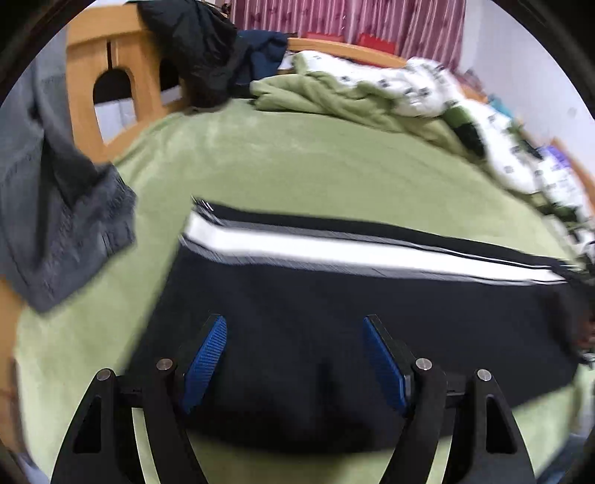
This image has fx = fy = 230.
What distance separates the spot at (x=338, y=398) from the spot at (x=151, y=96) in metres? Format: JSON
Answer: {"result_m": 0.706}
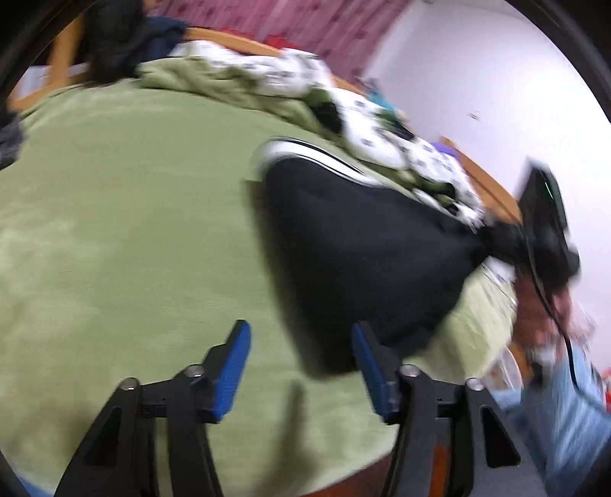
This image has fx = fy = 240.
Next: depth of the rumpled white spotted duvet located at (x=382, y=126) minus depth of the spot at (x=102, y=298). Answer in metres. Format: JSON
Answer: {"result_m": 0.645}
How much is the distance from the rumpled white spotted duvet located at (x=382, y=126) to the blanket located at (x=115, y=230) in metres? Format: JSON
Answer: {"result_m": 0.925}
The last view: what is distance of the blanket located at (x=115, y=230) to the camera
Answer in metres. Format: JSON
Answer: {"result_m": 0.156}
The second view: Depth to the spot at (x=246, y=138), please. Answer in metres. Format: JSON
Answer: {"result_m": 0.429}
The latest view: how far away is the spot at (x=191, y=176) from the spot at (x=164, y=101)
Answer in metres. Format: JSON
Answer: {"result_m": 0.406}
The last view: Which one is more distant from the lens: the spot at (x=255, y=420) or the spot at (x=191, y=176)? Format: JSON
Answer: {"result": "spot at (x=191, y=176)"}
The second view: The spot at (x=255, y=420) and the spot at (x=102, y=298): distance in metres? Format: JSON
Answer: {"result_m": 0.130}
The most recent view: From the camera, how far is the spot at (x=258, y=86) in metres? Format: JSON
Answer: {"result_m": 0.588}
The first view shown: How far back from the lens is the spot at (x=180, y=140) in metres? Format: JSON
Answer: {"result_m": 0.413}
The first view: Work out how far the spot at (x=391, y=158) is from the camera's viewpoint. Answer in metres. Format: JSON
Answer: {"result_m": 0.428}
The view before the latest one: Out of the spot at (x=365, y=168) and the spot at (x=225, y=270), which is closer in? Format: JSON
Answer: {"result": "spot at (x=225, y=270)"}
